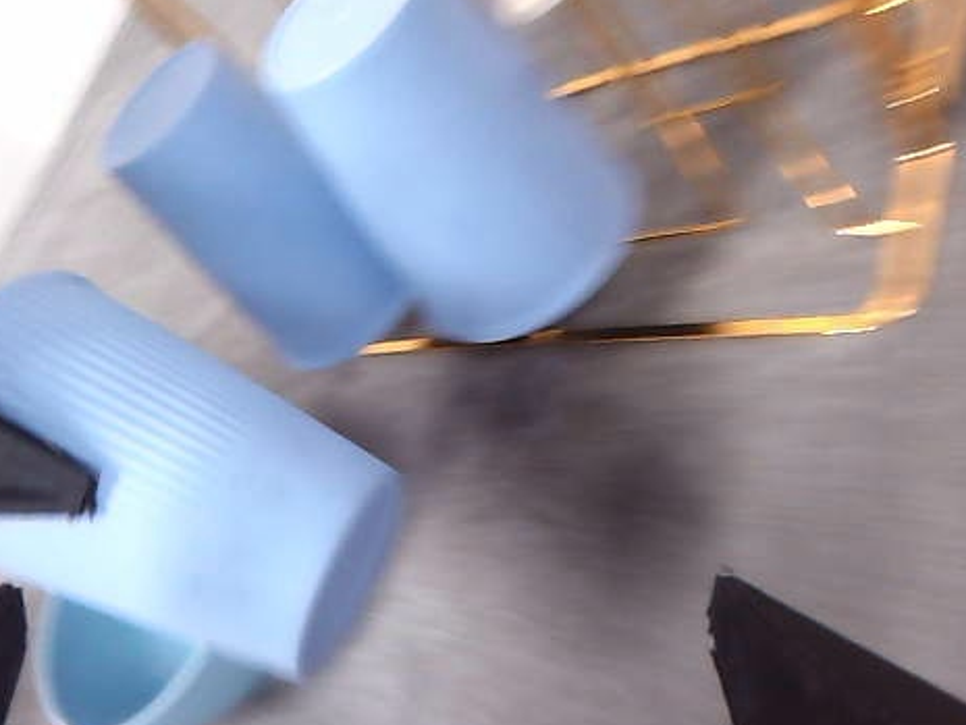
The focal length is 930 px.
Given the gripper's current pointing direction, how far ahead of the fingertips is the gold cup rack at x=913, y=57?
Around 0.179m.

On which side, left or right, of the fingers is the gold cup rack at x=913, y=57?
Right.

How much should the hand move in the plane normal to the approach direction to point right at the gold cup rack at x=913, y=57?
Right by 0.155m; up by 0.063m.

